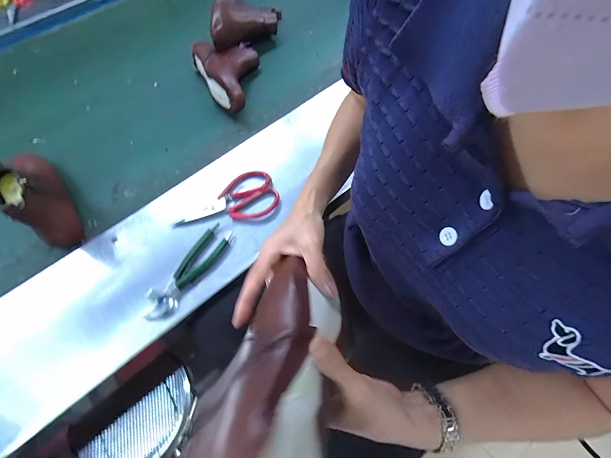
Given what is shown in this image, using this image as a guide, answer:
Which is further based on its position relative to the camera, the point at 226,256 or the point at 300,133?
the point at 300,133

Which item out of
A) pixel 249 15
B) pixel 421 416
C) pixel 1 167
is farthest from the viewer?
pixel 249 15

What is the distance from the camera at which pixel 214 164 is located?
607 millimetres

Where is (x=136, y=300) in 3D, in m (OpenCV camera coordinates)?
(-0.283, 0.119, 0.496)

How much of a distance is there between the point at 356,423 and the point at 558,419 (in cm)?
18.8

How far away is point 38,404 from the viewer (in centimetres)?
43.2

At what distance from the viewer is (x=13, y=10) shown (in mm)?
819

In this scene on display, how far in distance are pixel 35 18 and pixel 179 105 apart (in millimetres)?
522

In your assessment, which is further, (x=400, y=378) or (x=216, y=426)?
(x=400, y=378)

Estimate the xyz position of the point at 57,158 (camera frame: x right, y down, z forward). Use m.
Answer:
(-0.541, -0.155, 0.648)

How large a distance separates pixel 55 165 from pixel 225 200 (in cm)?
39.7

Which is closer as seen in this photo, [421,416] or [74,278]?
[421,416]

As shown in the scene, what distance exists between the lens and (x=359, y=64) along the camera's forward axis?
0.242 m

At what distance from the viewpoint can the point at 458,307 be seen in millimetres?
213

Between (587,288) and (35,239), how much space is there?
77.8 cm

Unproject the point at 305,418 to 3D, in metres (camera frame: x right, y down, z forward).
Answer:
(0.000, 0.137, 0.214)

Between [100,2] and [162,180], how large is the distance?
0.665 metres

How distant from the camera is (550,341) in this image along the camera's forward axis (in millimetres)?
181

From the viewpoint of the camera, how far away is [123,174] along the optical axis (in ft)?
2.102

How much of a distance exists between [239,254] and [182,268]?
0.331 feet

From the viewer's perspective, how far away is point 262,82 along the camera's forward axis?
0.762 meters

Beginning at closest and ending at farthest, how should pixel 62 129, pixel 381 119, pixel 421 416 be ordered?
pixel 381 119 → pixel 421 416 → pixel 62 129

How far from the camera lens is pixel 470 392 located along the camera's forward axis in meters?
0.287
